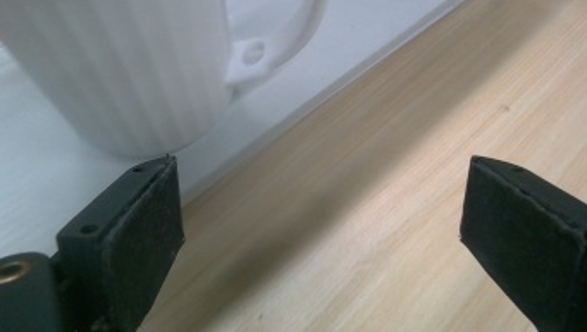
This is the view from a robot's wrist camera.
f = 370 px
From the camera's viewpoint, the farther of the surface at 98,64 and the surface at 49,122 is the surface at 49,122.
The distance from the camera to the surface at 398,312 comes out to 0.16 m.
The direct distance between the surface at 245,258 and the surface at 49,122 works out to 0.12 m.
Seen from the camera, the surface at 52,76 lies at a depth of 0.12 m.
In this image, the depth of the surface at 131,54 is roughly 0.12 m.
